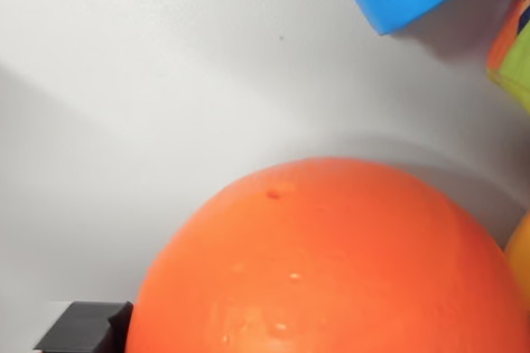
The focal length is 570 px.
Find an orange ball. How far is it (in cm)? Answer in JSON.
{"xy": [329, 299], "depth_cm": 7.9}
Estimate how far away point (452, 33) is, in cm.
12.4
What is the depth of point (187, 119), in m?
0.129
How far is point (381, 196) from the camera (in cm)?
9.2
